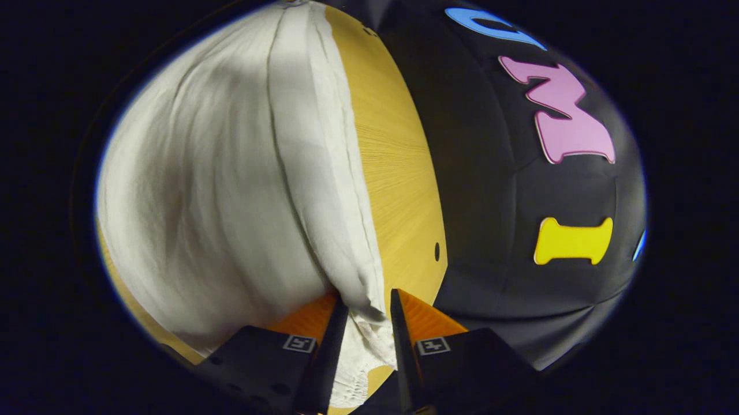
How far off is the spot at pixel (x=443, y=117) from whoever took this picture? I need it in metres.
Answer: 0.467 m
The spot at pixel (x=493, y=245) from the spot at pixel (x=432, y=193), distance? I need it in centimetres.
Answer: 29.6 cm
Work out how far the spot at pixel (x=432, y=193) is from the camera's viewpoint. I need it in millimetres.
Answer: 500 mm
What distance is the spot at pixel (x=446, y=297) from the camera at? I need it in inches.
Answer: 23.9 in
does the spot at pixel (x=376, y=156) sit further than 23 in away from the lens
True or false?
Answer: false
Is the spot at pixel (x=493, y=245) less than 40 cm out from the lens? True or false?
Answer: false
